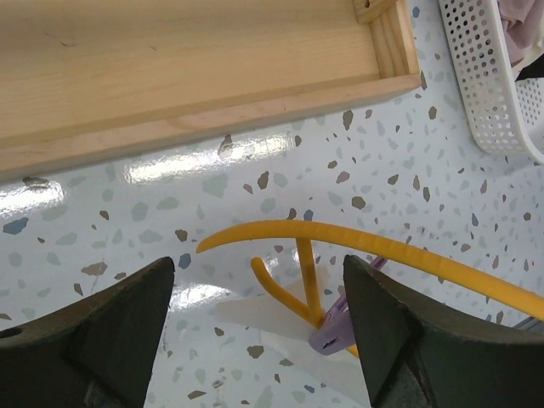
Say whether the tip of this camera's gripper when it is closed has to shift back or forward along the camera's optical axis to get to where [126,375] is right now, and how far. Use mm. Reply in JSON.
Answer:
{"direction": "back", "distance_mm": 49}

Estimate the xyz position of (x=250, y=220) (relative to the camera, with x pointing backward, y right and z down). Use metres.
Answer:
(-0.360, -0.029, 0.015)

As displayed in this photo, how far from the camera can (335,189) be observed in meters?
0.399

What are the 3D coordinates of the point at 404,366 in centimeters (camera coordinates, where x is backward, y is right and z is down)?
(-8.4, 3.2, 4.1)

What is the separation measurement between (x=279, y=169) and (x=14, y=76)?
25.1cm

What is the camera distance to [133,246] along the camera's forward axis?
1.036 feet

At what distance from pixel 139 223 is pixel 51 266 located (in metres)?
0.082

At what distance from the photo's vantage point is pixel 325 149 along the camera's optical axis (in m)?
0.394

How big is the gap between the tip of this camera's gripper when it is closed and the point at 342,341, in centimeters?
5.8

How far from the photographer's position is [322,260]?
394 millimetres

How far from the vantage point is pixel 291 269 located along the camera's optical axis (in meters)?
0.380

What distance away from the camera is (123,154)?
301 mm

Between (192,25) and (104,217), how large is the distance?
0.676ft

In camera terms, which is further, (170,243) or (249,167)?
(249,167)

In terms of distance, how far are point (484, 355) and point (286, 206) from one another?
0.325 m

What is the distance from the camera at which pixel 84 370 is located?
0.253 ft

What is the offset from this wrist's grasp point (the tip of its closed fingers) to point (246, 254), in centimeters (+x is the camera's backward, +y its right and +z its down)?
(-21.1, -2.5, 2.7)

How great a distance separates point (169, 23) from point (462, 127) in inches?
16.25

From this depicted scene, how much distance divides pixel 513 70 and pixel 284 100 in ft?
1.062

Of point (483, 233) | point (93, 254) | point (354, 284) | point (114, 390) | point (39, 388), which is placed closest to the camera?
point (39, 388)

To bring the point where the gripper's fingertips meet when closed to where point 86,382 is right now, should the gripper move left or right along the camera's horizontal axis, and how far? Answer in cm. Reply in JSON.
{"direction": "left", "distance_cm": 3.7}

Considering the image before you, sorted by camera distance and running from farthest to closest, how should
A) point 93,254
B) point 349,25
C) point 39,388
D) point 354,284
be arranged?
point 349,25, point 93,254, point 354,284, point 39,388

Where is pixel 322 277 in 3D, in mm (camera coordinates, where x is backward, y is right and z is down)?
(-395, 54, 84)

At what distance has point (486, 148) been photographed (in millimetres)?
474

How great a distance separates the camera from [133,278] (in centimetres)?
11.7

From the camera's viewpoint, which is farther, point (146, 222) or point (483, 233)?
point (483, 233)

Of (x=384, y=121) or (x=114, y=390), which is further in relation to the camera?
(x=384, y=121)
